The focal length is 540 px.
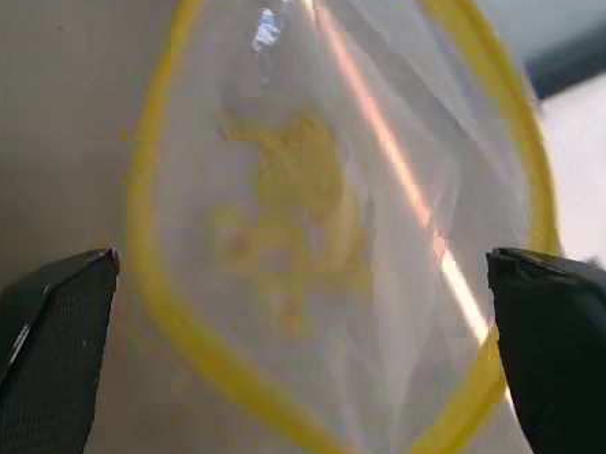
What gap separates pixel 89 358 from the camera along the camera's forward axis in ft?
0.273

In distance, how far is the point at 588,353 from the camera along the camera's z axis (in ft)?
0.240

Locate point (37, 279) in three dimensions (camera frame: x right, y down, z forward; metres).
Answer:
(-0.037, 0.008, 0.073)

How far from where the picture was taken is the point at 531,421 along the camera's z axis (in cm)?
8.6

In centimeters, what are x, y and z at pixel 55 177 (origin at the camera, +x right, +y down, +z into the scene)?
(-5.1, -1.0, 10.6)

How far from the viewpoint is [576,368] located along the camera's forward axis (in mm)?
76

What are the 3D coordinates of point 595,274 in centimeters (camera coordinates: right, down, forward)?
(4.1, 0.7, 7.9)

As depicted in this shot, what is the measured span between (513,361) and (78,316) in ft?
0.227

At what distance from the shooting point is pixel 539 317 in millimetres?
84

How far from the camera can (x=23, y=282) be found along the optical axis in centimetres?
7.3

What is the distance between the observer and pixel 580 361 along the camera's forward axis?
0.075m

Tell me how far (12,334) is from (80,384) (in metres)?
0.020

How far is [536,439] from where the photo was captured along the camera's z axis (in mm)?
85

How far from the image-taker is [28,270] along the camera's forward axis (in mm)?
93
